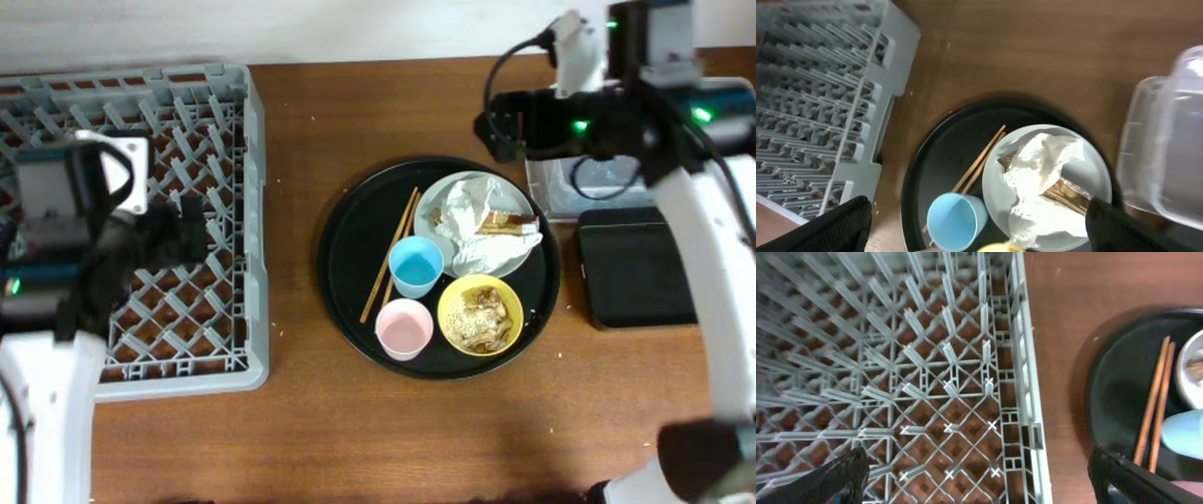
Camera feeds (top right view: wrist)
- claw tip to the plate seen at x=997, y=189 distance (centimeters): 29.7
